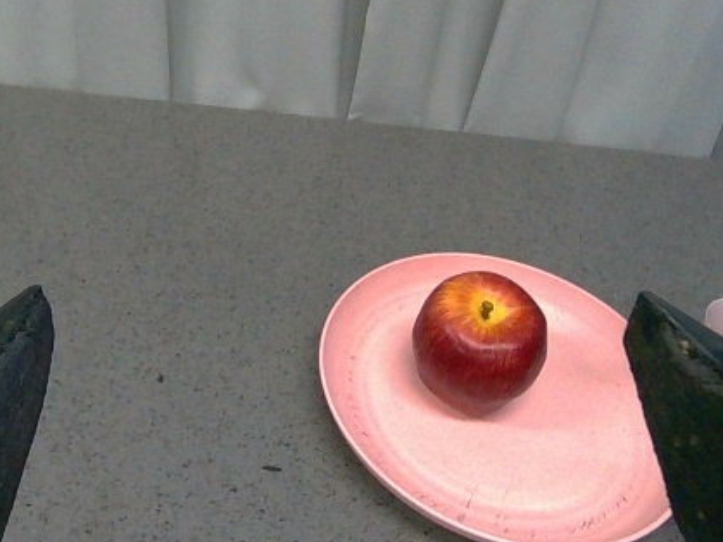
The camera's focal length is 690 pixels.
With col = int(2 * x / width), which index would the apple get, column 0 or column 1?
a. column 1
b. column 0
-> a. column 1
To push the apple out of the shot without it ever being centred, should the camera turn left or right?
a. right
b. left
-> b. left
